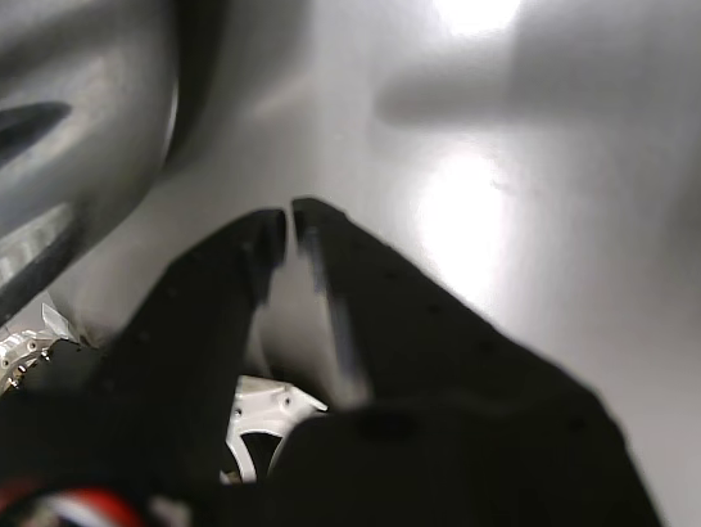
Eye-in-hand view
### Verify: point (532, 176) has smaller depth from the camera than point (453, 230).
yes

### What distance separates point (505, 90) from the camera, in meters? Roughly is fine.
around 0.11 meters

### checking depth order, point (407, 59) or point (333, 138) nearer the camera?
point (407, 59)

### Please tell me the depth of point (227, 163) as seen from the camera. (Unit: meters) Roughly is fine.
around 0.17 meters

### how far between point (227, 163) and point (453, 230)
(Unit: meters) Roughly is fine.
around 0.08 meters

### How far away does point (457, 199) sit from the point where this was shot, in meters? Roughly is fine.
around 0.14 meters

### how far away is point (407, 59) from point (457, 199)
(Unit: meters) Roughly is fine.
around 0.04 meters

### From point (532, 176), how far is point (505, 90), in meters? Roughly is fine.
around 0.02 meters

